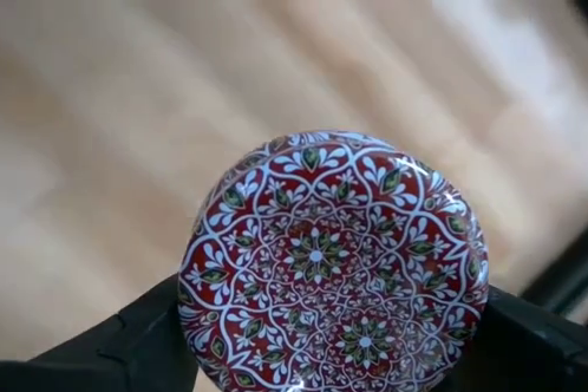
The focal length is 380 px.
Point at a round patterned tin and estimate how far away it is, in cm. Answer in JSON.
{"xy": [334, 270], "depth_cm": 7.7}
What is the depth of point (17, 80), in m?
0.192
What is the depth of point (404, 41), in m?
0.212
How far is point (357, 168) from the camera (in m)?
0.071
